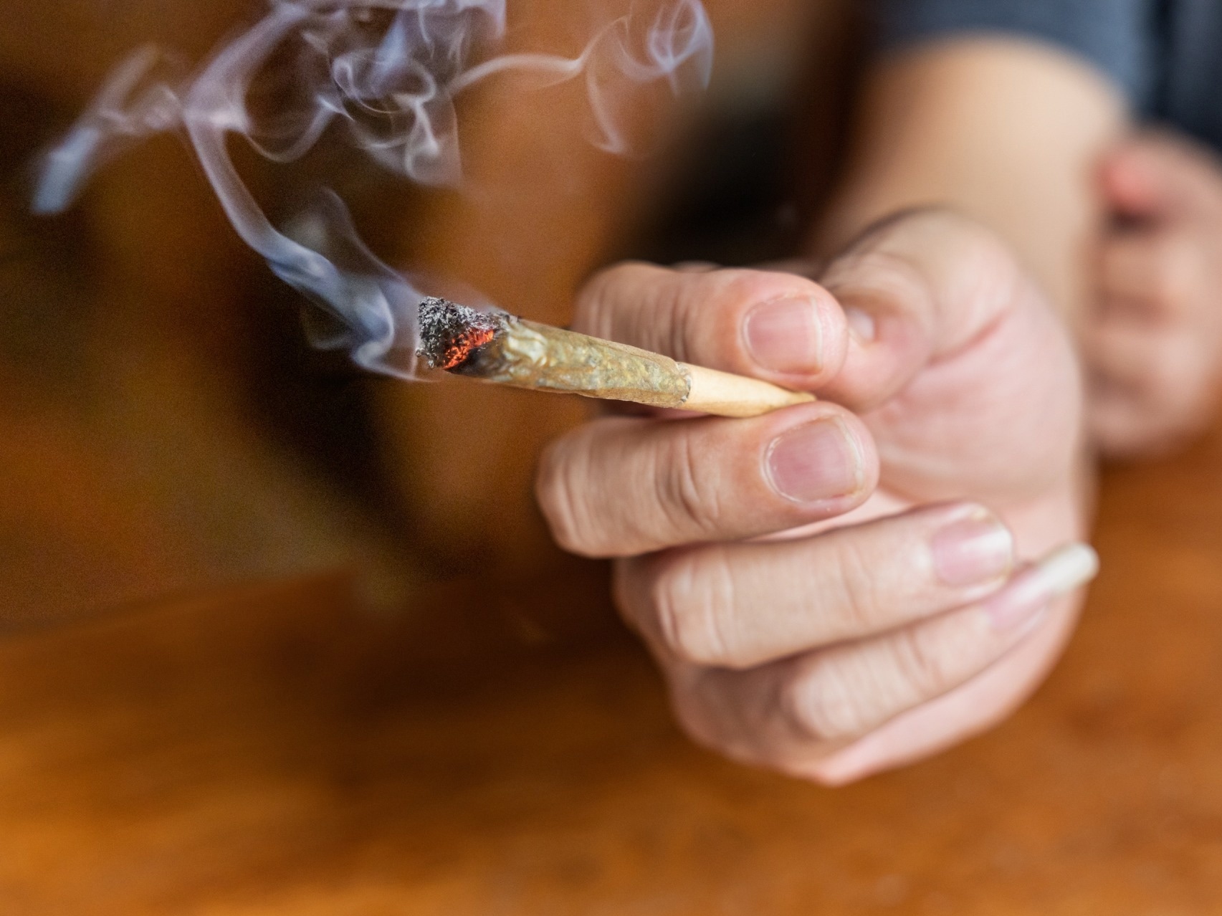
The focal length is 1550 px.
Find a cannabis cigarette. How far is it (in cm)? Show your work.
Location: (582, 365)
Edges: (418, 330), (814, 399)
Size in pixels = √((814 - 418)² + (399 - 330)²) = 402 px
Physical size ≈ 6.5 cm
Distance from the camera = focal length · physical size / size in pixels = 1550 · 6.5 / 402 = 25.1 cm
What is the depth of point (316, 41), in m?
0.277
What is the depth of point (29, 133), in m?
0.272
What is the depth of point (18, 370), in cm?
28.3
